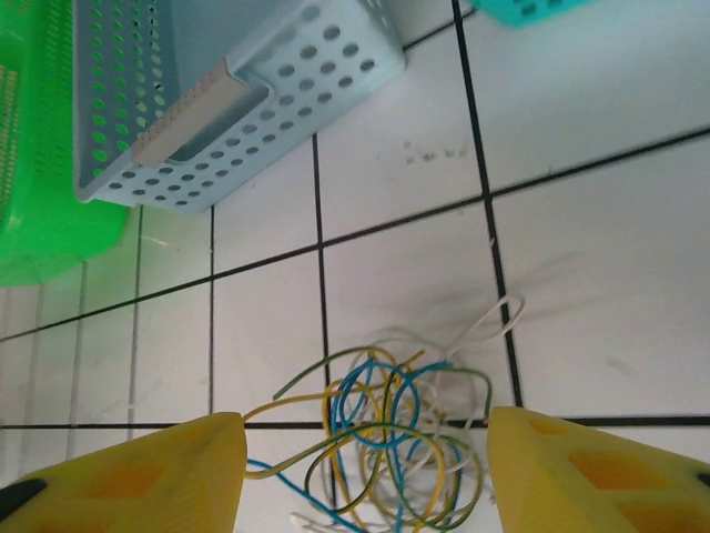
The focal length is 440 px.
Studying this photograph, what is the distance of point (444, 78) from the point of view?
0.23m

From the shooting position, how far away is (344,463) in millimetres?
223

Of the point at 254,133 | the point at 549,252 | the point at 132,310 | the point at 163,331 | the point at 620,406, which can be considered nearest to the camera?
the point at 620,406

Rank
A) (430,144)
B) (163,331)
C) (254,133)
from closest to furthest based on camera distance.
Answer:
1. (430,144)
2. (254,133)
3. (163,331)

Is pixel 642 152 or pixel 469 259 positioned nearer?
pixel 642 152

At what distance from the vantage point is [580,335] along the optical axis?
17.1 cm

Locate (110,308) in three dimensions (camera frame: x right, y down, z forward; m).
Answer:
(-0.219, 0.033, 0.390)

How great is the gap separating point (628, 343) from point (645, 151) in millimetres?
74

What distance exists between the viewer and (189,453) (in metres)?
0.07

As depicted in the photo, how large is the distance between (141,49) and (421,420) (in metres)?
0.36

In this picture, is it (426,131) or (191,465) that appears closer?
(191,465)

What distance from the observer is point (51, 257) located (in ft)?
1.21

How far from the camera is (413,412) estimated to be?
199 mm

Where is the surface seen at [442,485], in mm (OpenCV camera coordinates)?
(35, 87, 177)

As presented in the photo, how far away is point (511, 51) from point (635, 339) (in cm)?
14.1

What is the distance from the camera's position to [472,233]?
204mm

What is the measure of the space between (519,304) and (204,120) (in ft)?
0.57

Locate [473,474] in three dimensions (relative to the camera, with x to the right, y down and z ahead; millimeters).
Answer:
(50, 86, 185)

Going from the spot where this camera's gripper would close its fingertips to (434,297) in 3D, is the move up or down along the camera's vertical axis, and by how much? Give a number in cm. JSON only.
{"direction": "up", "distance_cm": 2.2}

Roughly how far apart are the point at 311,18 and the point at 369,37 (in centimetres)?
3.4

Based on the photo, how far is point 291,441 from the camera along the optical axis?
245 millimetres

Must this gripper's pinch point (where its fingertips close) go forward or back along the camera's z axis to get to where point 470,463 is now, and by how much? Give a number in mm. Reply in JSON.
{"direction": "forward", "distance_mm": 93}

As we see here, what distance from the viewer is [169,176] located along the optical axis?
27.1cm

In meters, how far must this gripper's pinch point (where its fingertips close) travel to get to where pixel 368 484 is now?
0.12

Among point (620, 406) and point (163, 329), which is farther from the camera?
point (163, 329)

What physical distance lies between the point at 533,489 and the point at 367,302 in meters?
0.16

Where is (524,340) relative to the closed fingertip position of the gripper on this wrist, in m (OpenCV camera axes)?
(0.069, -0.005, 0.090)
